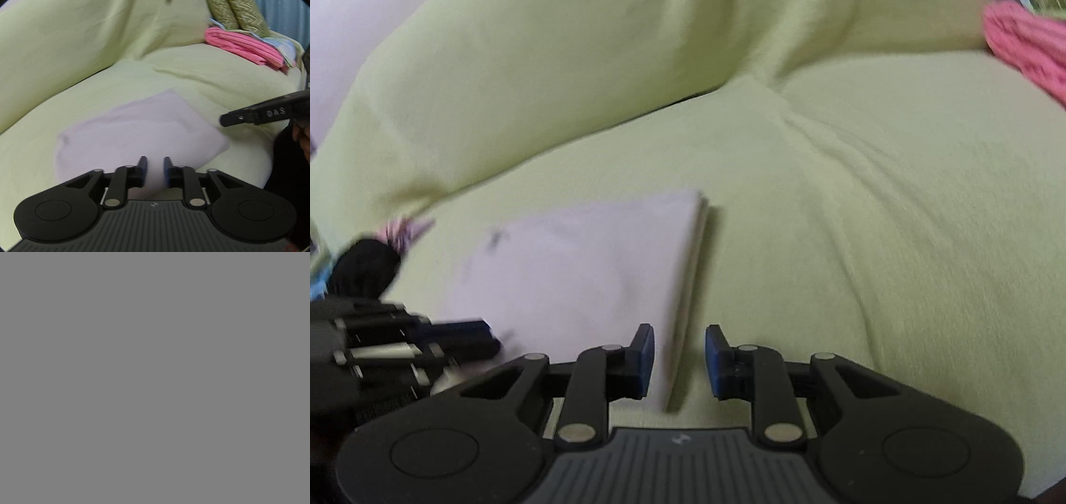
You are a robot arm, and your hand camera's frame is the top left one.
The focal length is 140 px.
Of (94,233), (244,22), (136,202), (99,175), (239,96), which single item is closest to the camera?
(94,233)

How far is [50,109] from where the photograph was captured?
0.383 metres

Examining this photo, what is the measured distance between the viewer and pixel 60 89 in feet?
1.534

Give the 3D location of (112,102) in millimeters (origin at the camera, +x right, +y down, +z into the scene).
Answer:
(-112, -65, 351)

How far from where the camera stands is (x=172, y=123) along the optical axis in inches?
9.92

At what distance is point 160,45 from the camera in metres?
0.590

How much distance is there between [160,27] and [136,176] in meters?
0.639

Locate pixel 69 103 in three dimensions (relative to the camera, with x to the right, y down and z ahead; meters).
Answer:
(-0.268, -0.078, 0.386)

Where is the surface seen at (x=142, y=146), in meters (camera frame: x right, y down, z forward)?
(-0.021, 0.028, 0.222)

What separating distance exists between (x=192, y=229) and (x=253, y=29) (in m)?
0.827

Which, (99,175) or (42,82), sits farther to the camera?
(42,82)

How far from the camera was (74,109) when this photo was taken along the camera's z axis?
0.354 meters

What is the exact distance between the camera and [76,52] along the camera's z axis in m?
0.428

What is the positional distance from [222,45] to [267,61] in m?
0.252

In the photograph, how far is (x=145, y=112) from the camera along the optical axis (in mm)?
276

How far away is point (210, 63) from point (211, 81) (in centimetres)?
16.0

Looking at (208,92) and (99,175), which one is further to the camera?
(208,92)

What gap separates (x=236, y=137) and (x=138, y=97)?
0.242m

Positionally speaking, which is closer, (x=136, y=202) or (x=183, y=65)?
(x=136, y=202)

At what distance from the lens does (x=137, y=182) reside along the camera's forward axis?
0.325 feet

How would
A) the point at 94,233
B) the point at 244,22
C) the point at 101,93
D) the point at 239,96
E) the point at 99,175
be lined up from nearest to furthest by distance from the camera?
the point at 94,233, the point at 99,175, the point at 239,96, the point at 101,93, the point at 244,22

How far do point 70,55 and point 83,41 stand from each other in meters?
0.071

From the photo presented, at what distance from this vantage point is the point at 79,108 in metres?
0.350
